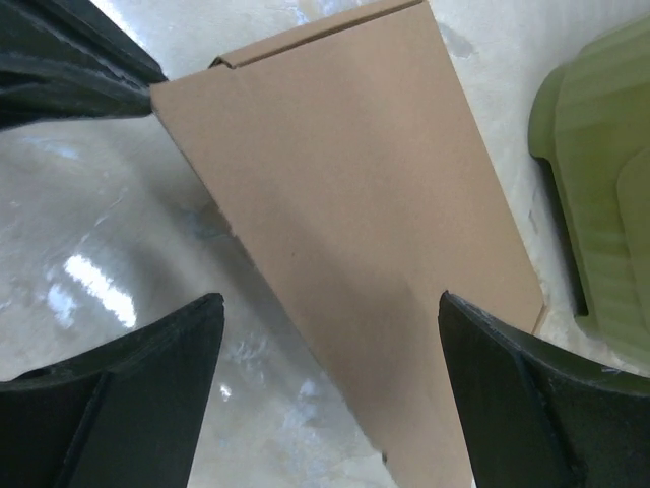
Query: Quick check: fingertips to the box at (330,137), along the approach axis, how far, in centimetres? Round it.
Result: 4
